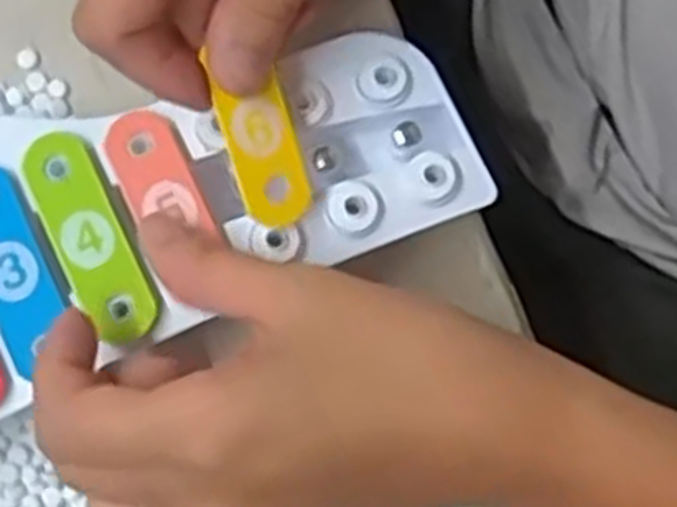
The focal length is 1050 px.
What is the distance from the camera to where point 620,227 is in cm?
45.6

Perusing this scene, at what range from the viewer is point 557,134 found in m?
0.46

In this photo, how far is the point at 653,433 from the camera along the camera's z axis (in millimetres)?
299

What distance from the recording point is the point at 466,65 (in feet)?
1.62

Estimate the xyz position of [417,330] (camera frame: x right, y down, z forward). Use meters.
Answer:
(0.021, 0.021, 0.295)

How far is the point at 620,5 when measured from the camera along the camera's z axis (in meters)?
0.39

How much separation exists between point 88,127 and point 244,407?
0.12 m

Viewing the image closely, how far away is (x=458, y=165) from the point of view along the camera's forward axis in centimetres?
35.0

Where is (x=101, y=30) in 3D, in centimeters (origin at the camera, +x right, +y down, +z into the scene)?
(-6.7, -6.3, 29.0)

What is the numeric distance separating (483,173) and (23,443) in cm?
18.3

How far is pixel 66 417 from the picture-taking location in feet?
0.90

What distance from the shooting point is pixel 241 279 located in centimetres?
31.2

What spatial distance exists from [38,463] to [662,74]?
0.857ft

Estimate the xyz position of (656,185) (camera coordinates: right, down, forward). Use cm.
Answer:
(11.9, -2.6, 41.7)

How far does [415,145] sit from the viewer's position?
355 mm
